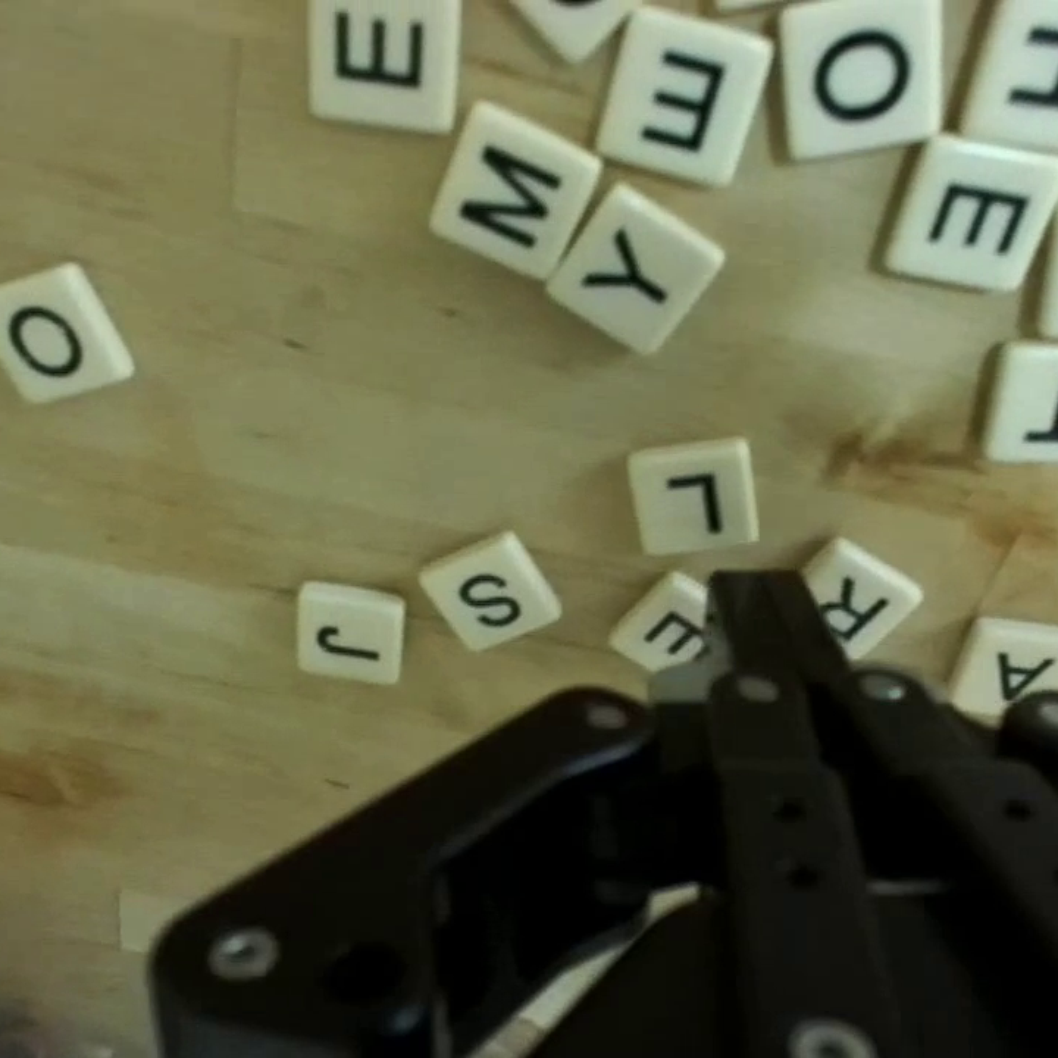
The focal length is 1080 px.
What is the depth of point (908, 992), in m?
0.084
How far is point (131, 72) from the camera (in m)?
0.145
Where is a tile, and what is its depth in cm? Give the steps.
Pixel: (695, 63)
Edges: (613, 77), (754, 115)
Apparent size = √((754 - 613)² + (115 - 77)²) = 146 px
True size ≈ 1.9 cm
Distance = focal length × true size / apparent size = 1080 × 1.9 / 146 = 14.1 cm
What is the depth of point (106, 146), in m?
0.151
